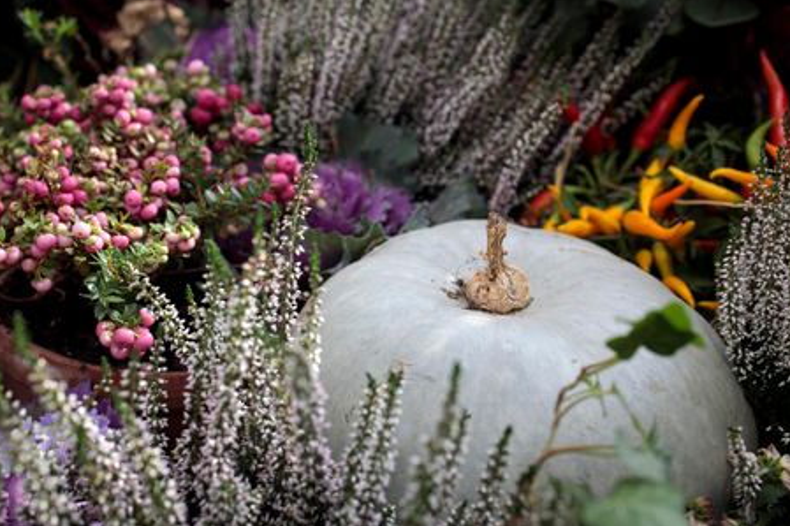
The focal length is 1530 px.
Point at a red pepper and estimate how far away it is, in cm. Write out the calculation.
Position in the image: (775, 102)
Edges: (762, 50), (783, 145)
Apparent span = sqrt((783 - 762)^2 + (145 - 50)^2) = 97 px
Actual span: about 7.0 cm
Distance from the camera = focal length * actual span / apparent span = 1530 * 7.0 / 97 = 110.4 cm
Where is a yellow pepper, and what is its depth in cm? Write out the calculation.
Position in the image: (706, 187)
Edges: (669, 171), (741, 201)
Apparent span = sqrt((741 - 669)^2 + (201 - 171)^2) = 78 px
Actual span: about 5.4 cm
Distance from the camera = focal length * actual span / apparent span = 1530 * 5.4 / 78 = 105.9 cm
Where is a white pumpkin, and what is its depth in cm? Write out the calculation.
Position in the image: (523, 354)
Edges: (322, 301), (752, 417)
Apparent span = sqrt((752 - 322)^2 + (417 - 301)^2) = 445 px
Actual span: about 26.0 cm
Distance from the camera = focal length * actual span / apparent span = 1530 * 26.0 / 445 = 89.4 cm
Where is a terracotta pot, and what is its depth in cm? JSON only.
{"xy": [57, 361], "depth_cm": 98.3}
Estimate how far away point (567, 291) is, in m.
0.946
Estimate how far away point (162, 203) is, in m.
0.985
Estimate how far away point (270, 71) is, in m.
1.171
